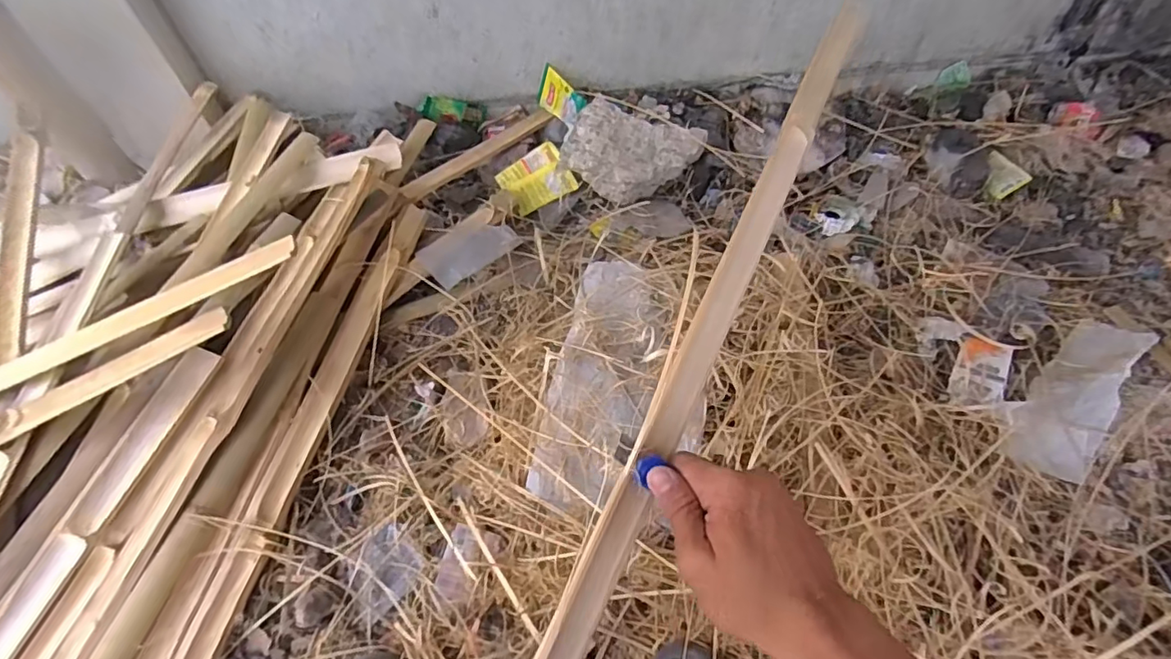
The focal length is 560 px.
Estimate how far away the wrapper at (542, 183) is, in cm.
101.2
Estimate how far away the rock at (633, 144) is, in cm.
98.0
